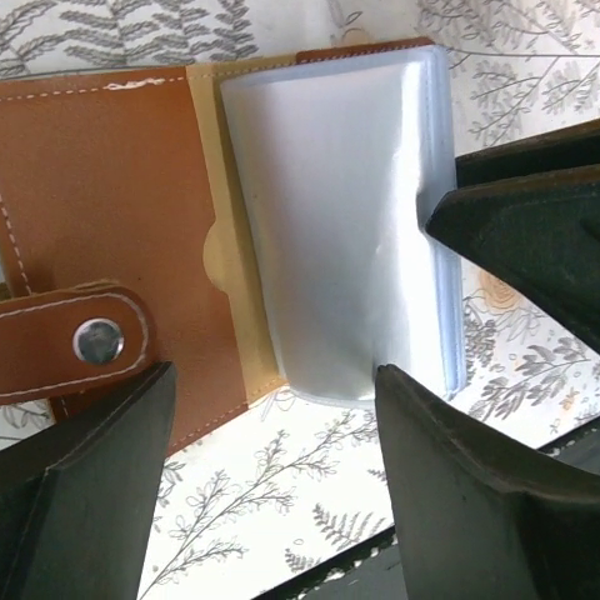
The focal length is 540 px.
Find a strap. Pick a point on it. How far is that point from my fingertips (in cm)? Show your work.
Where the fingertips would meet: at (276, 373), depth ≈ 14.9 cm
Strap: at (18, 334), depth ≈ 10.4 cm
Forward = object depth - fingertip depth = 10.4 - 14.9 = -4.5 cm
Right of the fingertips ≈ -4.9 cm
Down from the fingertips ≈ -1.3 cm
Distance = √(forward² + right² + down²) = √((-4.5)² + (-4.9)² + (-1.3)²) = 6.8 cm
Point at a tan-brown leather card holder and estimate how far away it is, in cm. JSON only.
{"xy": [99, 150], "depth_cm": 12.3}
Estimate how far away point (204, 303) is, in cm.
14.8
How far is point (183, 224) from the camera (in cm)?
13.9
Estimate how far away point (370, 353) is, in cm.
15.2
